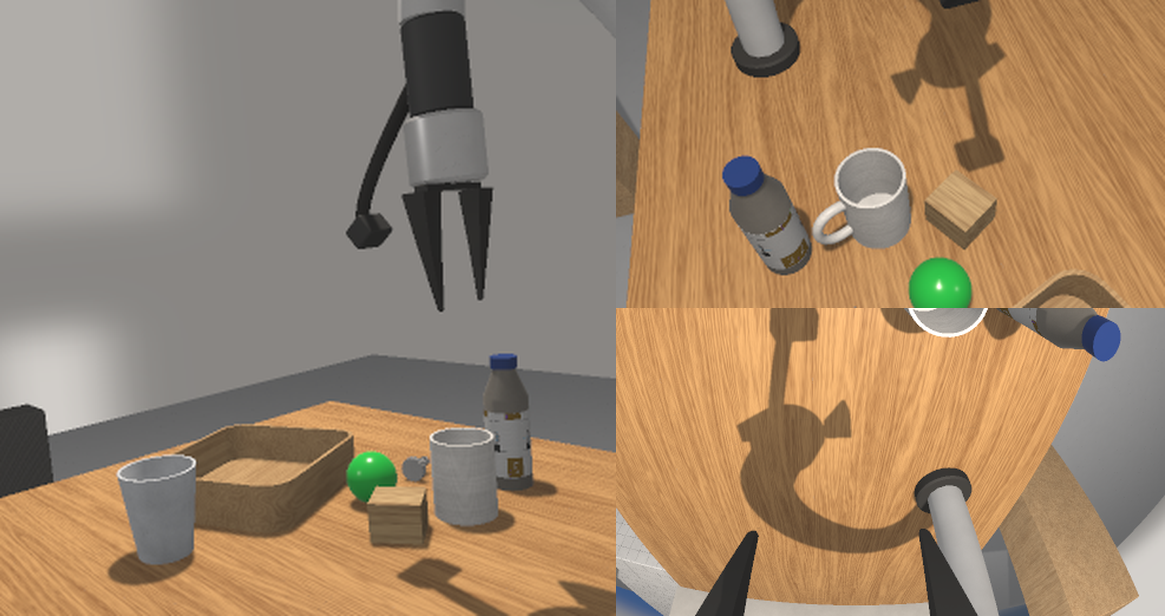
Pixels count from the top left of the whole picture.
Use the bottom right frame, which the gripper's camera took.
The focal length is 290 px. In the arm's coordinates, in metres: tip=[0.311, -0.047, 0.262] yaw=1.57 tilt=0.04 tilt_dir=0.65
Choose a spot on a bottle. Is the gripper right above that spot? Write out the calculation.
Bottle: at (1058, 315)
Where the gripper would land: (842, 337)
Error right in the image ≈ 0.160 m
Error up in the image ≈ 0.063 m
Image right, in the arm's axes = (cos(yaw), sin(yaw)) = (cos(1.57), sin(1.57)) = (0.001, 1.000)
Image up, in the arm's axes = (-sin(yaw), cos(yaw)) = (-1.000, 0.001)
Move = error right · image right + error up · image up = 0.160 · (0.001, 1.000) + 0.063 · (-1.000, 0.001) = (-0.063, 0.160) m
Target = tip + move = (0.311, -0.047) + (-0.063, 0.160) = (0.248, 0.113) m
Distance to move = √((-0.063)² + 0.160²) = 0.172 m
Lined up (within 0.02 m)? 0.172 ≥ 0.02, so no
